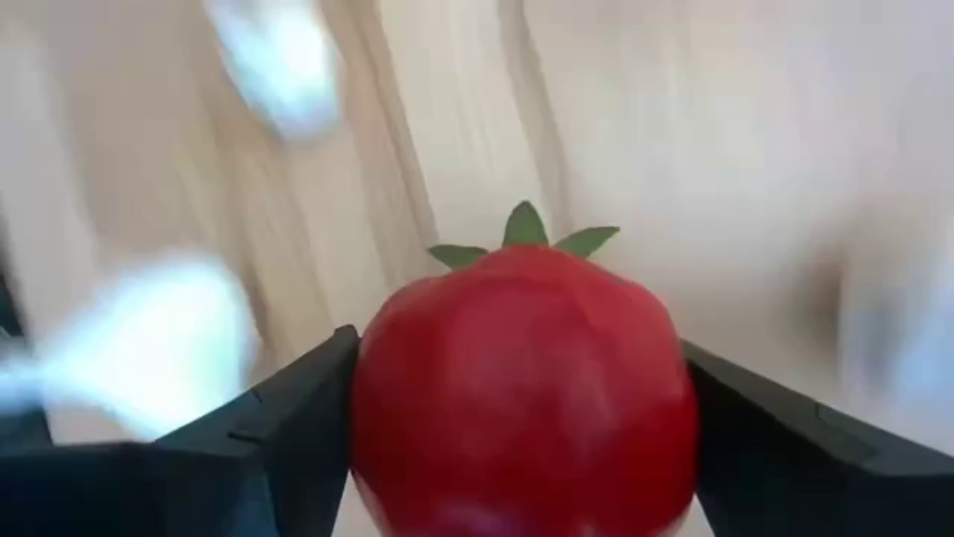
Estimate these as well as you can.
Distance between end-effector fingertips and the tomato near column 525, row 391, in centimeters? Around 3.7 cm
